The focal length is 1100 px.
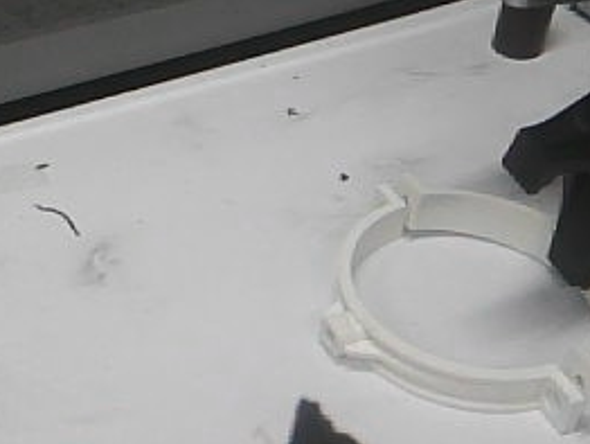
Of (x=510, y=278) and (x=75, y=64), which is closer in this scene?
(x=510, y=278)

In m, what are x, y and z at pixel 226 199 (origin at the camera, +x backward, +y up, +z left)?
(-0.565, 0.012, 0.035)

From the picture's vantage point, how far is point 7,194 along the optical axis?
555 millimetres

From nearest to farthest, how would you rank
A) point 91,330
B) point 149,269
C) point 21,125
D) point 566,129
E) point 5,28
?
point 566,129, point 91,330, point 149,269, point 5,28, point 21,125

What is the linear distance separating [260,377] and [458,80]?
0.266m

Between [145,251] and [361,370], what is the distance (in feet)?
0.401

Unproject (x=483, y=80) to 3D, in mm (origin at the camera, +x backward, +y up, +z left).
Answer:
(-667, 82, -107)

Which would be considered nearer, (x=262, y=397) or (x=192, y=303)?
(x=262, y=397)

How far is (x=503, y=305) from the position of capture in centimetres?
51.9

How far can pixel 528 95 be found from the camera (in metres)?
0.655

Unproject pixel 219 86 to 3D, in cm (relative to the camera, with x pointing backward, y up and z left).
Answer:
(-64.4, 7.9, 4.4)

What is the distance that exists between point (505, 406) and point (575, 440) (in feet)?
0.094

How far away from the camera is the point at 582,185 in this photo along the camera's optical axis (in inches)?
19.01

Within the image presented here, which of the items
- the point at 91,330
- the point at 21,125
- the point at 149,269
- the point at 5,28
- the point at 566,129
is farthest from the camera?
the point at 21,125

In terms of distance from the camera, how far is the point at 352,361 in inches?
18.92

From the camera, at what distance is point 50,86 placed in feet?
2.016

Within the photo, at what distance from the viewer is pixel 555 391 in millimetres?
460

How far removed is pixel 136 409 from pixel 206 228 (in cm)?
12.2

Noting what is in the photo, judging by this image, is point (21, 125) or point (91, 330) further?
point (21, 125)

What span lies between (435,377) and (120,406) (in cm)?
13.0

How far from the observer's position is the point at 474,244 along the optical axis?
0.551 metres

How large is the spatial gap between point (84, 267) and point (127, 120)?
12.3 centimetres

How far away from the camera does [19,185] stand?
560 mm
